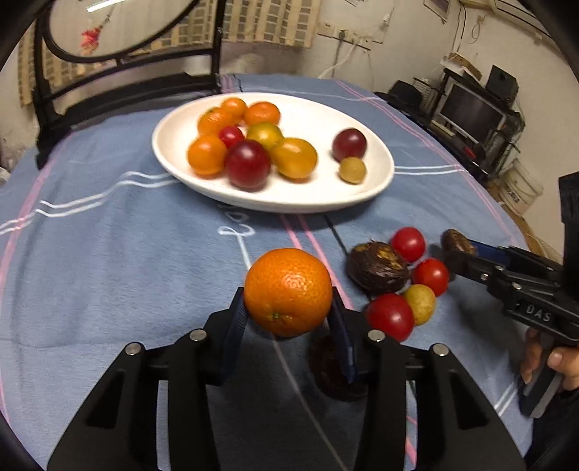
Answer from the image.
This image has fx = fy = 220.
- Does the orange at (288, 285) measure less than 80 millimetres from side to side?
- Yes.
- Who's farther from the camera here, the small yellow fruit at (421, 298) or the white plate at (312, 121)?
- The white plate.
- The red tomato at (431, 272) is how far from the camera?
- ~136 millimetres.
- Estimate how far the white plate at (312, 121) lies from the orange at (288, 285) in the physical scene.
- ~268 millimetres.
